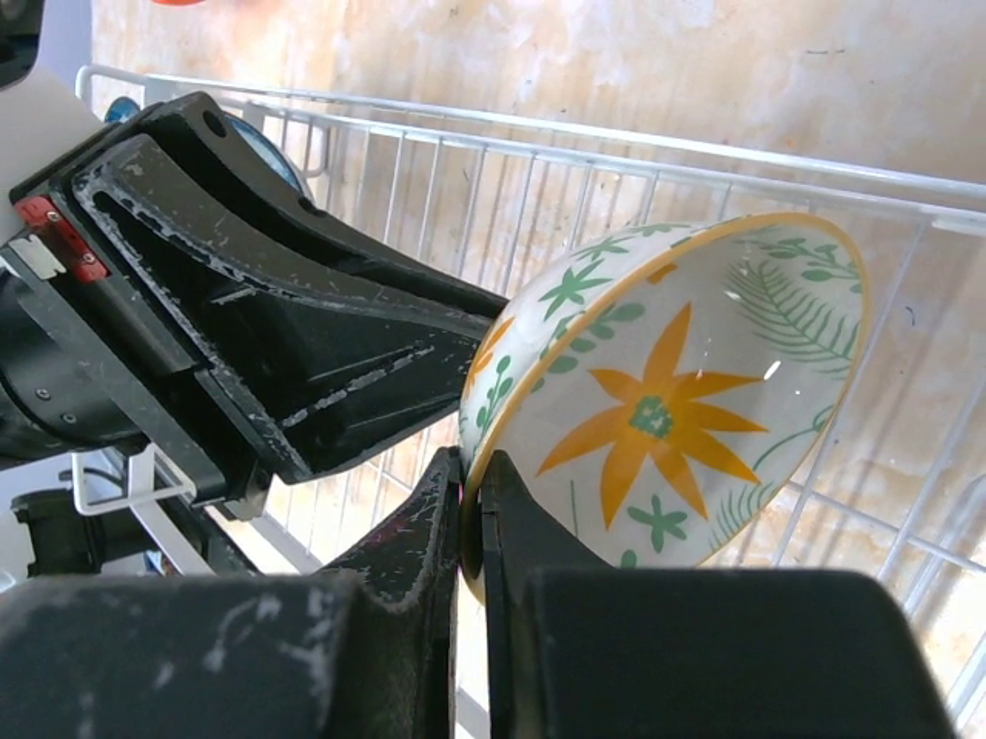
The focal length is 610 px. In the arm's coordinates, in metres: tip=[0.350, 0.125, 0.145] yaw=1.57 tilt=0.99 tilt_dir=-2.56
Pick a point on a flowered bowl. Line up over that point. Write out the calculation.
Flowered bowl: at (655, 384)
Going straight down, the gripper lands at: (530, 442)
Gap right in the picture ≈ 0.020 m
Gap up in the picture ≈ 0.015 m
Picture right, in the arm's axes = (cos(yaw), sin(yaw)) = (cos(1.57), sin(1.57)) = (0.001, 1.000)
Picture up, in the arm's axes = (-sin(yaw), cos(yaw)) = (-1.000, 0.001)
Move = gap right × picture right + gap up × picture up = 0.020 × (0.001, 1.000) + 0.015 × (-1.000, 0.001) = (-0.015, 0.020) m
New position = tip + move = (0.350, 0.125) + (-0.015, 0.020) = (0.335, 0.145) m
Distance to move = √((-0.015)² + 0.020²) = 0.025 m
Lined up before moving (within 0.02 m)? 0.025 ≥ 0.02, so no
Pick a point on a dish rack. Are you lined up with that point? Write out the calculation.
Dish rack: at (484, 196)
Going straight down, the gripper lands at: (530, 442)
Gap right in the picture ≈ -0.110 m
Gap up in the picture ≈ 0.096 m
Picture right, in the arm's axes = (cos(yaw), sin(yaw)) = (cos(1.57), sin(1.57)) = (0.001, 1.000)
Picture up, in the arm's axes = (-sin(yaw), cos(yaw)) = (-1.000, 0.001)
Move = gap right × picture right + gap up × picture up = -0.110 × (0.001, 1.000) + 0.096 × (-1.000, 0.001) = (-0.096, -0.110) m
New position = tip + move = (0.350, 0.125) + (-0.096, -0.110) = (0.254, 0.015) m
Distance to move = √((-0.096)² + (-0.110)²) = 0.146 m
Lined up (within 0.02 m)? 0.146 ≥ 0.02, so no
